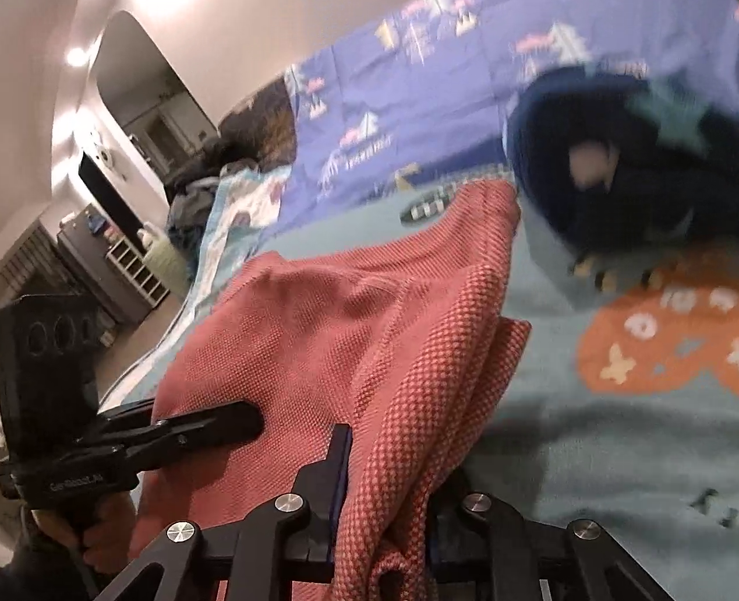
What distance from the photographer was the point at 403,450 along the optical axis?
81 millimetres

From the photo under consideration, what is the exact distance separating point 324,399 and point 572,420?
0.364 ft

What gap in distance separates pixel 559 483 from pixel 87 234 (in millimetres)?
4533

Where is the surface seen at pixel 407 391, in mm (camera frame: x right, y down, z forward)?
(10, 23, 89)

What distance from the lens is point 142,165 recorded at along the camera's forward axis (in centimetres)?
233.7

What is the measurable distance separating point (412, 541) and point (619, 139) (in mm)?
226

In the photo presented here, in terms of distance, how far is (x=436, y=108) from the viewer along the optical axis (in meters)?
0.717

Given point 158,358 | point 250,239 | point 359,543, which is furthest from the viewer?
point 250,239

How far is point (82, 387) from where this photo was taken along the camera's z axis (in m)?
0.152

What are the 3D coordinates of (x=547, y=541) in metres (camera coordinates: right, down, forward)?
(0.042, 0.055, 0.063)

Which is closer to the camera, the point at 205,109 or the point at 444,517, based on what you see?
the point at 444,517

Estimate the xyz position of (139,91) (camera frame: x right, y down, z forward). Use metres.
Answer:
(-2.239, -2.114, 2.545)

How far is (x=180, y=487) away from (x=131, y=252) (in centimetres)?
413.5

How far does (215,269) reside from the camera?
106.7 centimetres

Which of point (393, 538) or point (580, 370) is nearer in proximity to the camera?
point (393, 538)

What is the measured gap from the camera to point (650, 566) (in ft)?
0.235

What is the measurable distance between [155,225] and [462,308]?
10.975 feet

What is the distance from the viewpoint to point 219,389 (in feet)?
0.538

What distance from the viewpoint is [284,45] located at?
113.6cm

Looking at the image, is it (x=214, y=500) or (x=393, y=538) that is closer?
(x=393, y=538)

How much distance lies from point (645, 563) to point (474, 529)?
3.36 inches

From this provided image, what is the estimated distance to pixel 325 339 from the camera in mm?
160

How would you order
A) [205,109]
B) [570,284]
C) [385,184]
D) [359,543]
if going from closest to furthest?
[359,543], [570,284], [385,184], [205,109]
